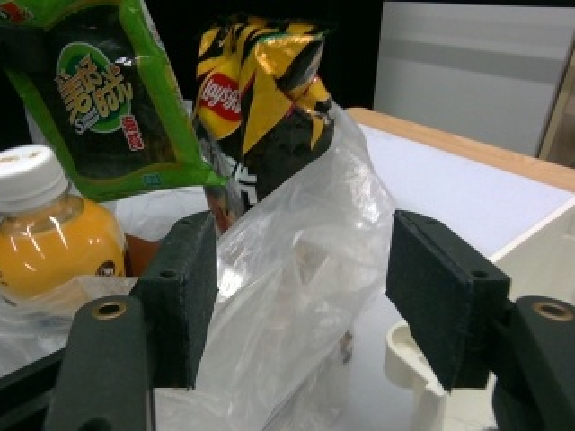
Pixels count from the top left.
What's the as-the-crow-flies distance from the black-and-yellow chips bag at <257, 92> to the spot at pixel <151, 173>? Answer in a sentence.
A straight line from the black-and-yellow chips bag at <257, 92> to the spot at pixel <151, 173> would be 9.4 centimeters long.
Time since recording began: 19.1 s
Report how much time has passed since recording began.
19.1 s
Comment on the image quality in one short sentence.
The image is a little soft and grainy, but the main objects are easy to make out.
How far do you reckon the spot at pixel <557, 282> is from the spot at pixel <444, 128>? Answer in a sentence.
The spot at pixel <557, 282> and the spot at pixel <444, 128> are 141.1 centimeters apart.
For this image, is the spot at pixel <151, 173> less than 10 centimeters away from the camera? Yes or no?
No
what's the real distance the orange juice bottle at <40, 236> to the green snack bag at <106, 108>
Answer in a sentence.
distance from the orange juice bottle at <40, 236> to the green snack bag at <106, 108> is roughly 9.6 centimeters
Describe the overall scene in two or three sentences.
Two dark gripper fingers reach toward a clear plastic bag on a white surface. In and around the bag are a green snack packet, a black-and-yellow Lay's bag and a bottle of orange liquid with a white cap. A pale plastic container sits at the right.
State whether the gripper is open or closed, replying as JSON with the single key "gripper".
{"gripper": "open"}
